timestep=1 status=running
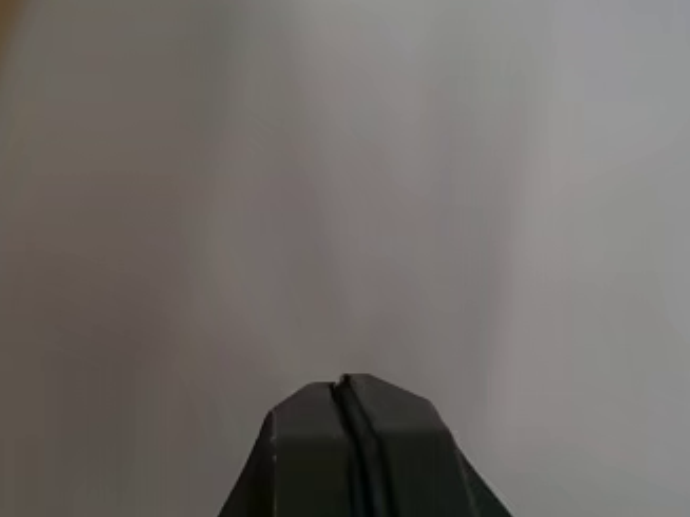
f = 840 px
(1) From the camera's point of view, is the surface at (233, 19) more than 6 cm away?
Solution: Yes
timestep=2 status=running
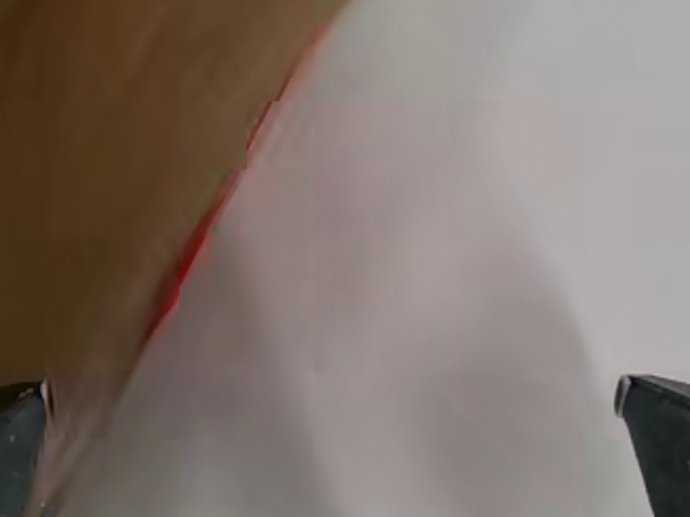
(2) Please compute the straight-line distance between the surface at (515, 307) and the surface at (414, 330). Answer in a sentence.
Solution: The surface at (414, 330) lies at a distance from the surface at (515, 307) of about 1.7 cm.
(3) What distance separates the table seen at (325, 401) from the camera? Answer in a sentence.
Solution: The picture puts the table seen at (325, 401) at a depth of 13.4 cm.
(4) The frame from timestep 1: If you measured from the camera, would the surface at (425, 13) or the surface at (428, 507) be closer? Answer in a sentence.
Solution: Of the surface at (428, 507) and the surface at (425, 13), the one nearer the lens is the surface at (428, 507).
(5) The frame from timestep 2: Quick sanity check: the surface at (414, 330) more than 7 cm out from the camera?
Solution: Yes
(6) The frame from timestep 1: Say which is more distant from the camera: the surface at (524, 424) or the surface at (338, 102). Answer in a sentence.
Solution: Between the surface at (338, 102) and the surface at (524, 424), the one that lies farther from the camera is the surface at (338, 102).
